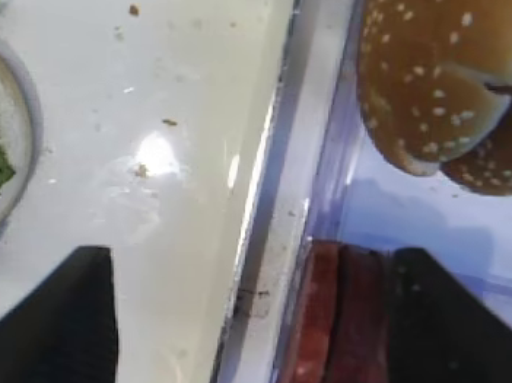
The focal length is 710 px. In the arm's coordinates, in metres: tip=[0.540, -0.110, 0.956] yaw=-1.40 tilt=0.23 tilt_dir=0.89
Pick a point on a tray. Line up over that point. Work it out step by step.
Tray: pixel (153, 102)
Going straight down, the gripper lands at: (309, 100)
Offset right in the image ≈ -0.056 m
Offset up in the image ≈ -0.002 m
Image right, in the arm's axes = (cos(yaw), sin(yaw)) = (cos(-1.40), sin(-1.40)) = (0.170, -0.985)
Image up, in the arm's axes = (-sin(yaw), cos(yaw)) = (0.985, 0.170)
Move = offset right × image right + offset up × image up = -0.056 × (0.170, -0.985) + (-0.002) × (0.985, 0.170) = (-0.011, 0.055) m
Target = tip + move = (0.540, -0.110) + (-0.011, 0.055) = (0.529, -0.055) m
Distance to move = √((-0.011)² + 0.055²) = 0.056 m
Lined up to begin with (within 0.02 m)? 0.056 ≥ 0.02, so no
